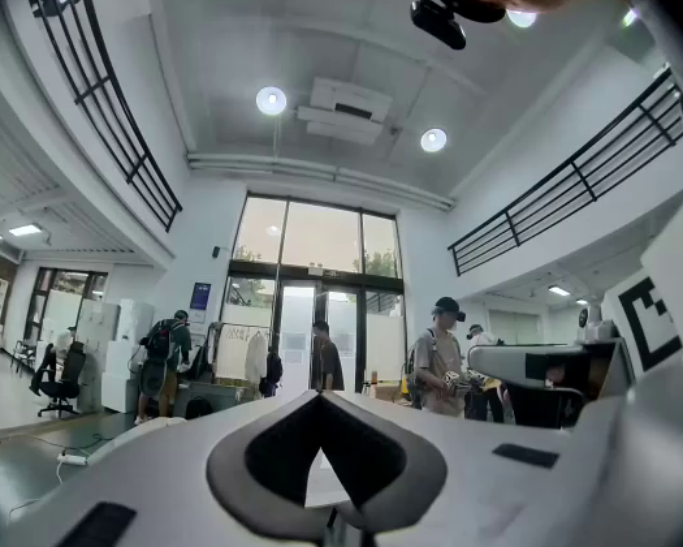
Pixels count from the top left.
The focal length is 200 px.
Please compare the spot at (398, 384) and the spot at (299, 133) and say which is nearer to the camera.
The spot at (398, 384)
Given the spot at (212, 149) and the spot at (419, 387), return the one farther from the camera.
The spot at (212, 149)
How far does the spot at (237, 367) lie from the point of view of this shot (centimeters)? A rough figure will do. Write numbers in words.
Two hundred sixty-two centimetres
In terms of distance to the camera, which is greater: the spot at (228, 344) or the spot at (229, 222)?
The spot at (229, 222)
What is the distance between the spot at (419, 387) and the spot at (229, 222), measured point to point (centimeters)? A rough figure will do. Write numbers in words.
Three hundred eighty-one centimetres
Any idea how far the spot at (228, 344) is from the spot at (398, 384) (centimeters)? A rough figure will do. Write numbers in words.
Three hundred thirteen centimetres
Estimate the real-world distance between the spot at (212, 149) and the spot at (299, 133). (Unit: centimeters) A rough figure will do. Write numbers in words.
Two hundred three centimetres
